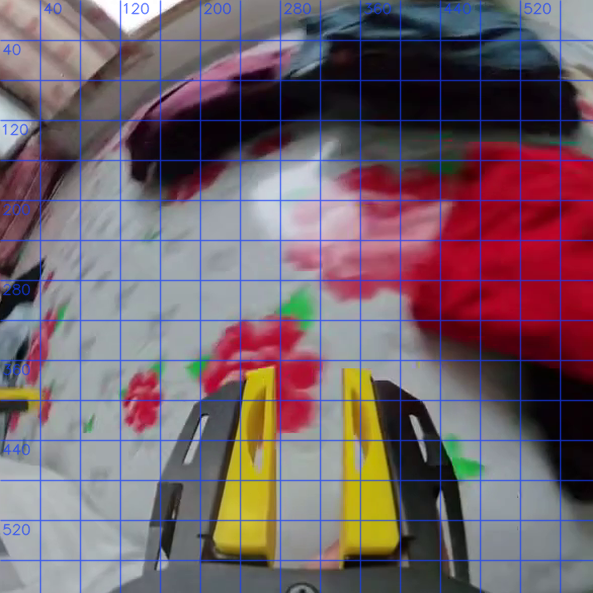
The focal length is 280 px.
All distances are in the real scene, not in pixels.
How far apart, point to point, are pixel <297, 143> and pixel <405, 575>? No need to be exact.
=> Close to 0.60 m.
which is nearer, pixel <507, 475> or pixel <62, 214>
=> Pixel <507, 475>, it seems.
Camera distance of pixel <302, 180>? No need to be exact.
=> Approximately 0.45 m.
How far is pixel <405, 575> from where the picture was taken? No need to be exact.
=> Depth: 0.03 m.
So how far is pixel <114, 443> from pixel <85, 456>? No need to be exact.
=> Looks like 0.09 m.
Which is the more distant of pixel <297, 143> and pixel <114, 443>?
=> I think pixel <297, 143>.
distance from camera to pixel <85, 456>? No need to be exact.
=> It's roughly 0.34 m from the lens.
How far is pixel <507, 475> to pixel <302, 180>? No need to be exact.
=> Roughly 0.46 m.
